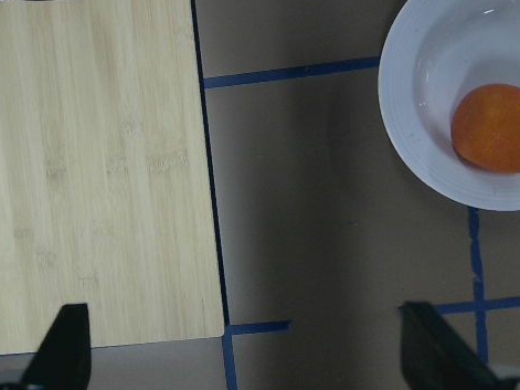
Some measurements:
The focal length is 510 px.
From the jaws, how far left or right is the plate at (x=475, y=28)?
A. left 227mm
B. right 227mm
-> B
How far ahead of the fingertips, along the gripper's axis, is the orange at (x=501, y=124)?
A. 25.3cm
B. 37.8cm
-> A
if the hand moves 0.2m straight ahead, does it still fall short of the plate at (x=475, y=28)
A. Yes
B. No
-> A
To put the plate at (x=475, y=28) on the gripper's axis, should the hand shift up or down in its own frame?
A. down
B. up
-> B
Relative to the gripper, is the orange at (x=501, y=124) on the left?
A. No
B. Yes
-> A
